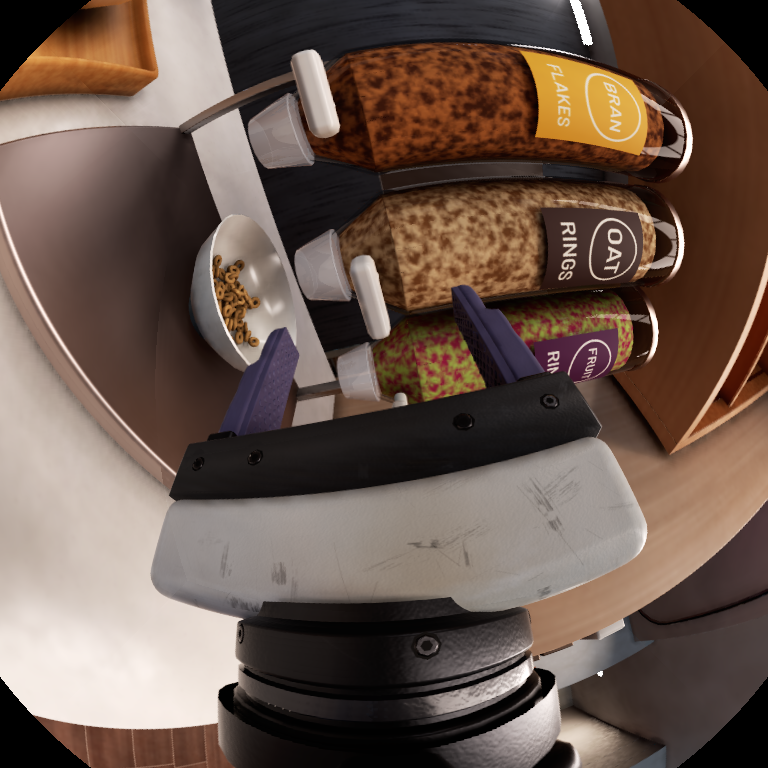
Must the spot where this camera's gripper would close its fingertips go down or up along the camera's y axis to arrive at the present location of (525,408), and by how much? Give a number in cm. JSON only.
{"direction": "down", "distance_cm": 3.8}

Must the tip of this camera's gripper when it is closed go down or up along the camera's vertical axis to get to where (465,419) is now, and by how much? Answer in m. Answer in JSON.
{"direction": "down", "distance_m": 0.040}

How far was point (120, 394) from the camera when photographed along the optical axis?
0.434ft

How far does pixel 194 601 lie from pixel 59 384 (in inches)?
7.07

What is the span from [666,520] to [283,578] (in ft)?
2.177

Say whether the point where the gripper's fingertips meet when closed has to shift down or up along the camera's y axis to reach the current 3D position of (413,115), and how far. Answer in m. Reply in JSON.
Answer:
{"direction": "up", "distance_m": 0.130}

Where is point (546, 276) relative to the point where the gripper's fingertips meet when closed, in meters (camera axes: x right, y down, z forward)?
(0.135, -0.052, 0.045)

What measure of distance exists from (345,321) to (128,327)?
1900 mm

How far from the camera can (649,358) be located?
0.248m

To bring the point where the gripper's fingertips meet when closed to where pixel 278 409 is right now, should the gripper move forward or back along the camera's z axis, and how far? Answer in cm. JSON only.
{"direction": "back", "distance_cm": 2.8}

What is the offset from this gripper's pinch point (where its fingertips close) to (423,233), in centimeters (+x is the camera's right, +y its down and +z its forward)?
(3.4, -7.1, 3.1)

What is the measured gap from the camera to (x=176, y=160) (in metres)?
0.177

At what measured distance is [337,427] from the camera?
0.068m

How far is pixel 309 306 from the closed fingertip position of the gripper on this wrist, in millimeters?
1888

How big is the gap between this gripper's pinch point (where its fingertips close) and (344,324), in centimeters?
192.5

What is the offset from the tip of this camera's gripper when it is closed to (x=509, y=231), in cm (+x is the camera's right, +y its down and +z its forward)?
(9.7, -7.7, 2.7)

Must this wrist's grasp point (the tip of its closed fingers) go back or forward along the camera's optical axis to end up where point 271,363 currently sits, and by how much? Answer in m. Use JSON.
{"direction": "back", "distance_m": 0.025}

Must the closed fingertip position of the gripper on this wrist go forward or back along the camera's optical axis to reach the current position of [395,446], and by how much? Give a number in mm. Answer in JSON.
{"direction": "back", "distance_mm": 89}

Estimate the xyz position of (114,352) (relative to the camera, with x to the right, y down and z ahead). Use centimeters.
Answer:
(-17.4, -2.0, 13.0)

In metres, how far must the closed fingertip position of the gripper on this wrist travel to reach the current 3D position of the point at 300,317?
0.503
